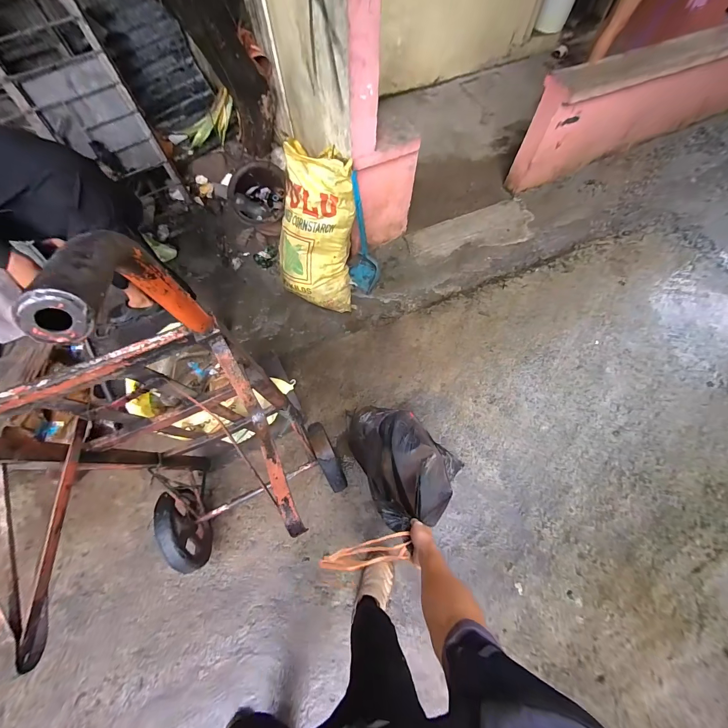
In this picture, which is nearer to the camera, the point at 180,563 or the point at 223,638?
the point at 180,563

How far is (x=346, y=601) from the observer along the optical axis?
1189mm

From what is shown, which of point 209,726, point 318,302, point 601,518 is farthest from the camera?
point 318,302

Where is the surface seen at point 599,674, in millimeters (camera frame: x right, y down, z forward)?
(798, 1054, 1090)

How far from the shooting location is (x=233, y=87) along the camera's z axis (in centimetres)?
167.1

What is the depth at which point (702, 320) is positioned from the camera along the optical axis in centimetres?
174.5

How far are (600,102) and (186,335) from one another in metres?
2.553

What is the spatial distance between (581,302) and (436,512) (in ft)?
4.952

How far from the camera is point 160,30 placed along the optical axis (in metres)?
1.785

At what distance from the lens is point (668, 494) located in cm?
138.4

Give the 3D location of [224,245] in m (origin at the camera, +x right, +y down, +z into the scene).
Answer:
(-0.891, -0.752, 2.049)

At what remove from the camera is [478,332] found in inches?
67.19

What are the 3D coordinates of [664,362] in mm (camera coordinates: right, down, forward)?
(1511, -6, 1616)

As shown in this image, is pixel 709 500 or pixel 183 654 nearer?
pixel 183 654

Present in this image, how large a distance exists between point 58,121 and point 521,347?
2.607 meters

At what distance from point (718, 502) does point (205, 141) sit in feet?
10.658

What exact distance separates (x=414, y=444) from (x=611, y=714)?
1.042m

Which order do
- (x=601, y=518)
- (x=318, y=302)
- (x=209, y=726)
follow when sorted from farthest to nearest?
(x=318, y=302), (x=601, y=518), (x=209, y=726)

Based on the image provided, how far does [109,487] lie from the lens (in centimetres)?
136.2

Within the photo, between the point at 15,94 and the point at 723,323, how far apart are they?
3.772 meters

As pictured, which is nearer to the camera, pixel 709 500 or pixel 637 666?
pixel 637 666

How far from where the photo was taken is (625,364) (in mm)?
1588

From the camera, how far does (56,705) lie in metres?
1.077
